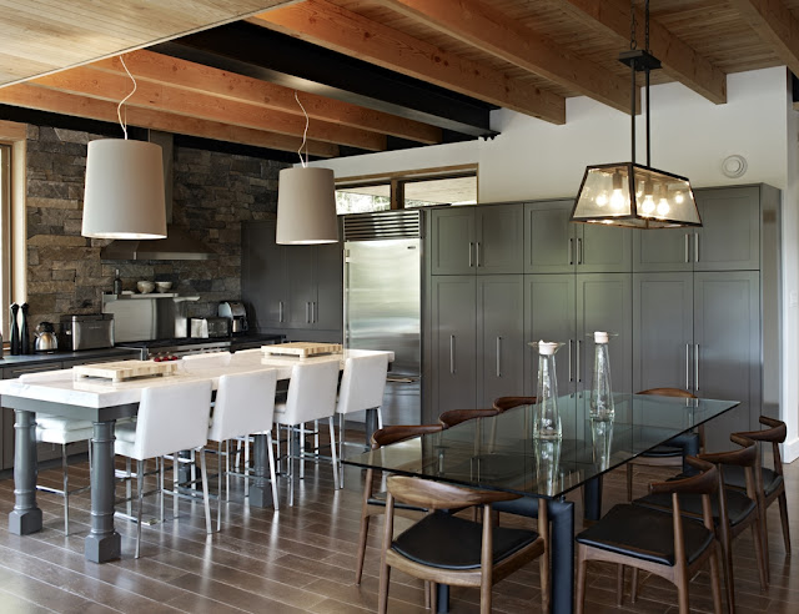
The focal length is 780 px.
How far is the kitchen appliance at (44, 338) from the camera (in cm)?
634.0
